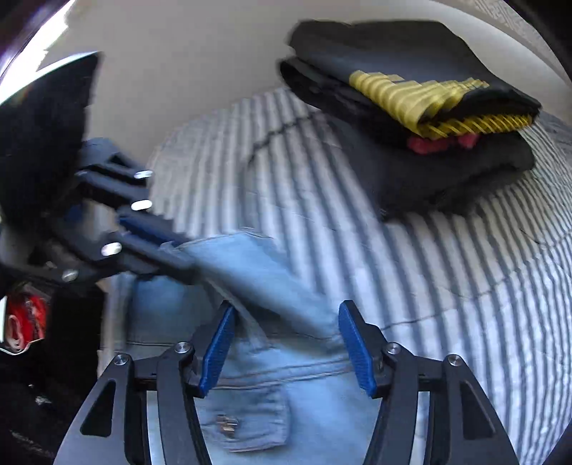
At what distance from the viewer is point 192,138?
0.356m

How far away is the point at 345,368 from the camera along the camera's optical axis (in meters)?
0.134

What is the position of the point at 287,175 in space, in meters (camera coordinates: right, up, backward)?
(0.002, 0.083, -0.244)

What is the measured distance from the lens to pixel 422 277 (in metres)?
0.158

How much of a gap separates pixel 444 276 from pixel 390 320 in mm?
62

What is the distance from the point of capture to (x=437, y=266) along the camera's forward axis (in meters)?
0.157

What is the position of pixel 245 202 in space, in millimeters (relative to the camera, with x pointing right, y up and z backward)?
(-44, 51, -242)

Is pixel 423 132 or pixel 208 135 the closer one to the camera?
pixel 423 132

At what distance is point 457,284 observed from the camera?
14.4 cm

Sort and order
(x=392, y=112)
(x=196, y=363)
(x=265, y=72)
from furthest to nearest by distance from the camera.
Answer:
(x=265, y=72) > (x=392, y=112) > (x=196, y=363)

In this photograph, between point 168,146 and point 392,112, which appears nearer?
point 392,112

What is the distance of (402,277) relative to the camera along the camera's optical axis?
16.3 centimetres

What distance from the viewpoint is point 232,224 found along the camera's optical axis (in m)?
0.232

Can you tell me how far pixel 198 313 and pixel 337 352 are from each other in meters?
0.118

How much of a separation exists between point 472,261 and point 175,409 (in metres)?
0.226

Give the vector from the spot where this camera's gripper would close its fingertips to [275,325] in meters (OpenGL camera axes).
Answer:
(-0.008, -0.017, -0.021)

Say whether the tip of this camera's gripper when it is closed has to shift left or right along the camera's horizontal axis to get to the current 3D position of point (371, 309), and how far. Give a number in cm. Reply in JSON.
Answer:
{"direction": "right", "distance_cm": 6.5}

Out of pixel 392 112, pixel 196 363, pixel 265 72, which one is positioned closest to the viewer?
pixel 196 363

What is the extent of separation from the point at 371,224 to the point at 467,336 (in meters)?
0.134

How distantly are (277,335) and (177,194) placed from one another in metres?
0.245

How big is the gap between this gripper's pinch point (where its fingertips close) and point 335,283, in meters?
0.063

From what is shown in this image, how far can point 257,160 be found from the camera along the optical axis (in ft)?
0.890

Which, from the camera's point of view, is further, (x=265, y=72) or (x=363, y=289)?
(x=265, y=72)

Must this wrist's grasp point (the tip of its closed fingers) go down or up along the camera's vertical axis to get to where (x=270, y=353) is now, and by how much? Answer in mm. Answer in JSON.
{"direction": "down", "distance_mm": 37}

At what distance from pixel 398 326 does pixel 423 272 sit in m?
0.051

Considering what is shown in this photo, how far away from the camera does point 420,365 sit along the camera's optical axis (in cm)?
6.8

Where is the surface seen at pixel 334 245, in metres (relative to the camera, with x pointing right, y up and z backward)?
(0.042, 0.003, -0.192)
